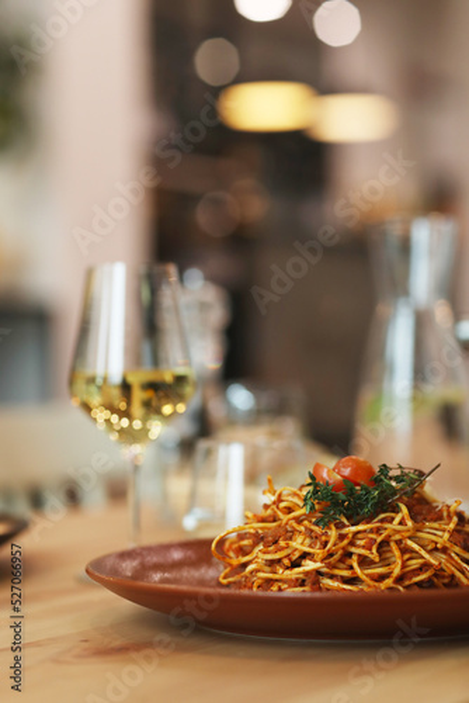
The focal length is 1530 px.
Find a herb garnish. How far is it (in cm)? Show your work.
Location: (362, 494)
Opposite edges: (306, 509), (438, 467)
Span in the image = √((438 − 306)² + (509 − 467)²) = 139 px
Actual span ≈ 9.0 cm
Distance from the camera = focal length × actual span / span in the image = 1530 × 9.0 / 139 = 99.1 cm
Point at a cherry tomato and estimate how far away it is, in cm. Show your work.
Location: (355, 470)
Opposite edges: (336, 464), (372, 475)
Span in the image = √((372 − 336)² + (475 − 464)²) = 38 px
Actual span ≈ 2.5 cm
Distance from the camera = focal length × actual span / span in the image = 1530 × 2.5 / 38 = 100.7 cm
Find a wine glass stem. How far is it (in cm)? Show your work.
Location: (135, 492)
Opposite edges: (134, 444), (135, 544)
Span in the image = √((135 − 134)² + (544 − 444)²) = 100 px
Actual span ≈ 8.0 cm
Distance from the camera = focal length × actual span / span in the image = 1530 × 8.0 / 100 = 122.4 cm
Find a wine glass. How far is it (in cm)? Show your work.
Location: (132, 360)
Opposite edges: (132, 267), (132, 543)
Span in the image = 543 − 267 = 276 px
Actual span ≈ 22.3 cm
Distance from the camera = focal length × actual span / span in the image = 1530 × 22.3 / 276 = 123.6 cm
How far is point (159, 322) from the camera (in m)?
1.231
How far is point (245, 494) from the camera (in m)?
1.308
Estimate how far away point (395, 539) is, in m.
0.982
